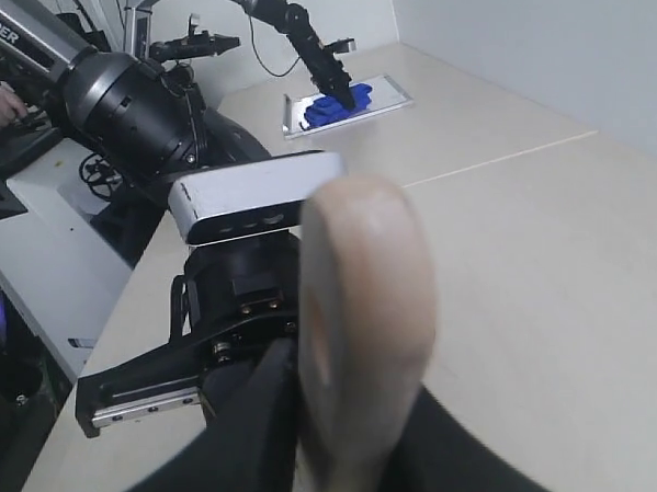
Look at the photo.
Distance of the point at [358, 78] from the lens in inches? 58.1 in
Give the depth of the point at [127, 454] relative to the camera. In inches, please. 17.9 in
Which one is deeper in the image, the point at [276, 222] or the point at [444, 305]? the point at [444, 305]
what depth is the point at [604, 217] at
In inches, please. 22.1 in
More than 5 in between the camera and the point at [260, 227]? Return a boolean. true
